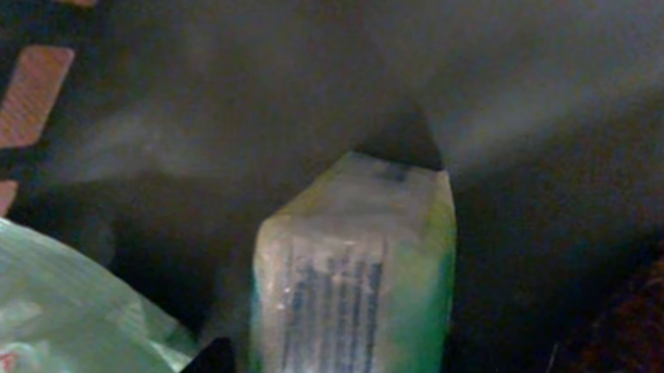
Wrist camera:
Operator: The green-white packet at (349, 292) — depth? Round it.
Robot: 3 in
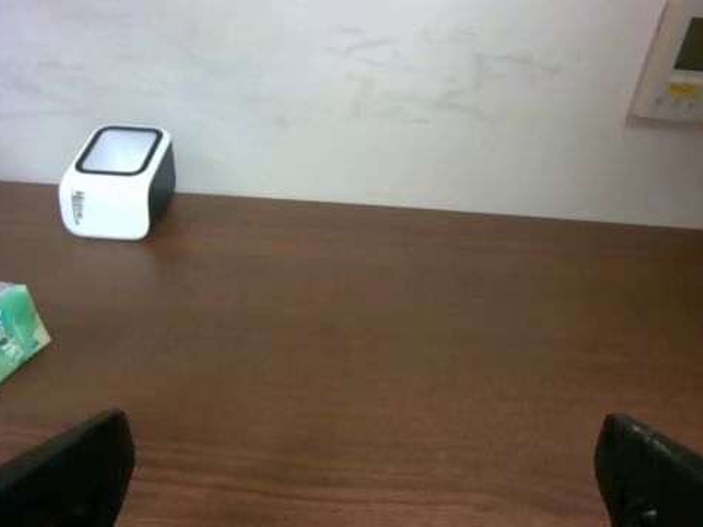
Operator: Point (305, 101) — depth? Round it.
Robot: 22 in
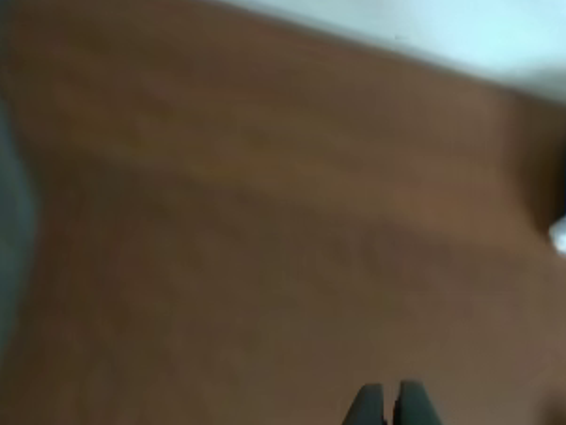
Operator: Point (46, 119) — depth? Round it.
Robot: 19 in
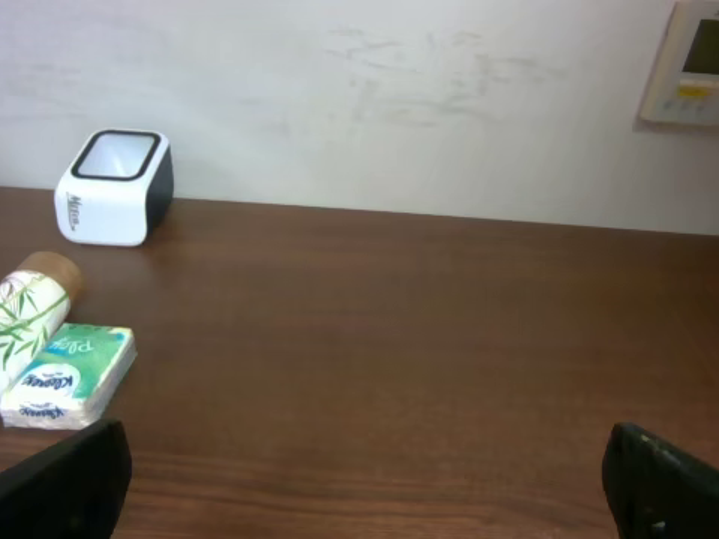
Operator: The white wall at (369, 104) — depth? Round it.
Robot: 22 in
